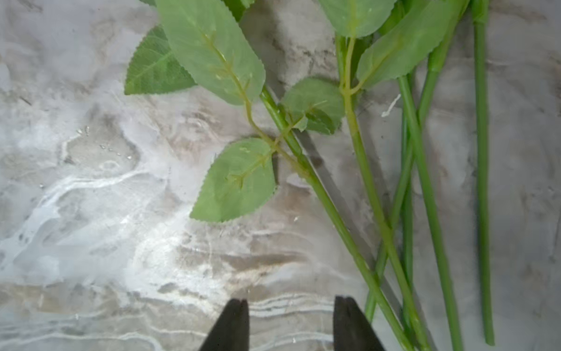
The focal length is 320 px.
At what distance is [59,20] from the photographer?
0.153 meters

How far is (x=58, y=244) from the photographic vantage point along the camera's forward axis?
0.171 m

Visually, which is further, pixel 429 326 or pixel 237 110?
pixel 429 326

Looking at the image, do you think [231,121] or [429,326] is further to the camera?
[429,326]

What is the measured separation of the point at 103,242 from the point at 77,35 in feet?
0.320

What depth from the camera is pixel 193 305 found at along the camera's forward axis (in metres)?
0.178

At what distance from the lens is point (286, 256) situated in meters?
0.175

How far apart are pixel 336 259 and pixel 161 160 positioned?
4.11 inches

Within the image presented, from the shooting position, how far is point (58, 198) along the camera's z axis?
167mm

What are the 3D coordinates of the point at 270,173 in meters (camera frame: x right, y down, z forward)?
(-0.005, -0.002, 0.163)

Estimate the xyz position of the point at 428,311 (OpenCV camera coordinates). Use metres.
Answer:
(0.083, 0.069, 0.182)

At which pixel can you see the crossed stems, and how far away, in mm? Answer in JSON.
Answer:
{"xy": [385, 241], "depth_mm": 168}

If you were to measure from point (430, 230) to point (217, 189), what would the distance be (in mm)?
116

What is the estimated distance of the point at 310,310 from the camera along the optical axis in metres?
0.180

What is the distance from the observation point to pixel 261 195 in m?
0.167

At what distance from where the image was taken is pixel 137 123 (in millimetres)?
162

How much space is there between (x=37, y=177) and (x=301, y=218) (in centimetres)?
13.5
